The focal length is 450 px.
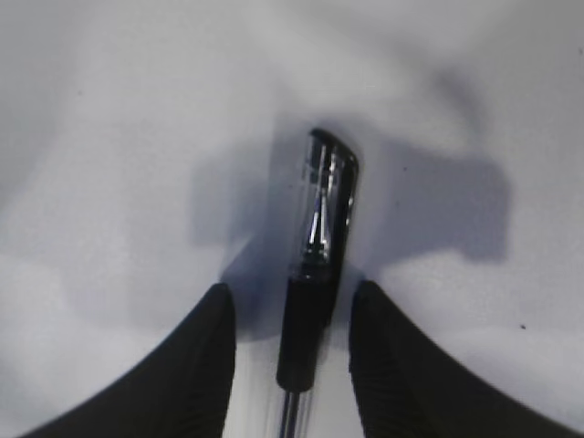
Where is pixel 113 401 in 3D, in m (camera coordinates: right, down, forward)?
(-0.027, 0.030, 0.068)

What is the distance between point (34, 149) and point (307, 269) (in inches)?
2.92

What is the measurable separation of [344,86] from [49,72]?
0.070 m

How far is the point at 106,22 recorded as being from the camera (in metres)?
0.103

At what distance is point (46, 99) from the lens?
109 mm

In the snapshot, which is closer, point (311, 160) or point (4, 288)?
point (311, 160)

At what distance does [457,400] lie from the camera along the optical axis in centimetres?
6.8

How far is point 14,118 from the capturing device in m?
0.110

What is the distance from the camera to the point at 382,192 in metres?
0.111

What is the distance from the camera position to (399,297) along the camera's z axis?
119mm

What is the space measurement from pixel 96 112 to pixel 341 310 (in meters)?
0.080

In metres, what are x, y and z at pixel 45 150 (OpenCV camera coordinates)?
(-0.062, -0.013, 0.112)

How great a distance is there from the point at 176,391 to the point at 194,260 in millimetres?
50

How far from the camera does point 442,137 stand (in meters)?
0.107

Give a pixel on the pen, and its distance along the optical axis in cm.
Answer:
(319,247), 11.0 cm

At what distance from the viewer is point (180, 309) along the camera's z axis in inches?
4.84
